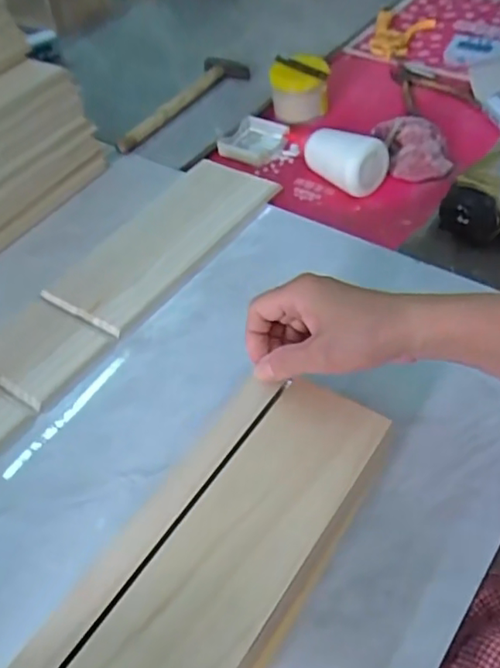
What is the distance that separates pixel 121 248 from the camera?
654mm

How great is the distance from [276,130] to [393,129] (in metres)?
0.17

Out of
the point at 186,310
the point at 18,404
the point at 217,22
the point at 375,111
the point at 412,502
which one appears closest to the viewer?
the point at 412,502

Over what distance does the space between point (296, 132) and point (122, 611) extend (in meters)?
0.63

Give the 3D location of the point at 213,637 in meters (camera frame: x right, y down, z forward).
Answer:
(-0.021, 0.171, 0.326)

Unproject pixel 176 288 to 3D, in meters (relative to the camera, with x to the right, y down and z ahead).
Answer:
(-0.077, -0.047, 0.617)

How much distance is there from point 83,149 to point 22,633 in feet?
1.85

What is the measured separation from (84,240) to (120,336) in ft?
0.52

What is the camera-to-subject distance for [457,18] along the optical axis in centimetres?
97.3

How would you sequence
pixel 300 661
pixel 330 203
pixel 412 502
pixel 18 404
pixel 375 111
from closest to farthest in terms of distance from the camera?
pixel 300 661 < pixel 412 502 < pixel 18 404 < pixel 330 203 < pixel 375 111

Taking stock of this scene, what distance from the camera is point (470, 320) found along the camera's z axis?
37.0 centimetres

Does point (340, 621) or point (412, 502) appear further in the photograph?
point (412, 502)

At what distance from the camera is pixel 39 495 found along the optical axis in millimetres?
460

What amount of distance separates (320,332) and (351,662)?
210 mm

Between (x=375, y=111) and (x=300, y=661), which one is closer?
(x=300, y=661)

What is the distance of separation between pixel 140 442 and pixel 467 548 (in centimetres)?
26.1

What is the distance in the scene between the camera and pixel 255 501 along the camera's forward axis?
37.7 centimetres

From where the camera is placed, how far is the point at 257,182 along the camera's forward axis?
71.2 centimetres

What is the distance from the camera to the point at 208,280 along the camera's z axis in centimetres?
60.9

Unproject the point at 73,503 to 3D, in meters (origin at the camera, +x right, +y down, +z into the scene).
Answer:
(-0.136, 0.131, 0.453)

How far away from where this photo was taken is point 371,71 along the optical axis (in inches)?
34.99

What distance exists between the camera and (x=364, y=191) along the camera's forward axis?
2.283 ft
